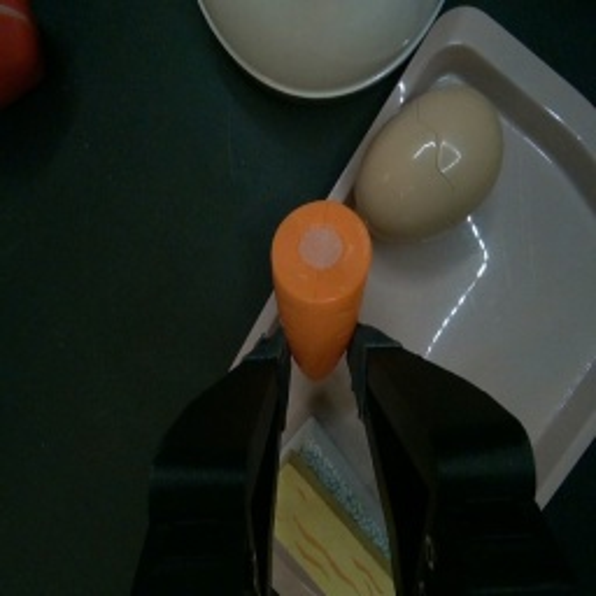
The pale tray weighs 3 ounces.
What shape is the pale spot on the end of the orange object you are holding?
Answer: Round
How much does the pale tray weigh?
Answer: The pale tray weighs 3 ounces.
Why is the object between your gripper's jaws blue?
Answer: The object between your gripper's jaws is not blue; it is orange.
More than 20 cm between the camera and the cream egg at (431, 159)?
Answer: Nope.
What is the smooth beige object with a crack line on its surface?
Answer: An egg
Please tell me whether the spot at (175, 457) or the spot at (578, 559) is farther from the camera.
Answer: The spot at (578, 559).
Depth check: which is nearer the camera, the spot at (506, 420) or the pale rectangular tray at (501, 280)?
Answer: The spot at (506, 420).
What's the depth of the spot at (91, 299) in this frame? In cm, please.
Answer: 17.2 cm.
